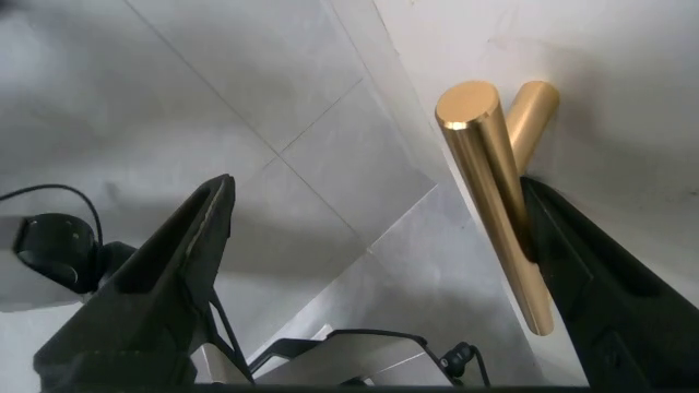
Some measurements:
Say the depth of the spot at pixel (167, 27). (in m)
0.448 metres.
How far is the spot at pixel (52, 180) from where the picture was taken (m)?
0.513 metres.
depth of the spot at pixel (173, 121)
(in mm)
518 millimetres.
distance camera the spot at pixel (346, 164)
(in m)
0.676 metres.
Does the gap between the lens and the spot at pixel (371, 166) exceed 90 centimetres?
No.
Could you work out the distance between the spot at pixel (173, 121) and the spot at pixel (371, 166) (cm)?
35.5 centimetres.
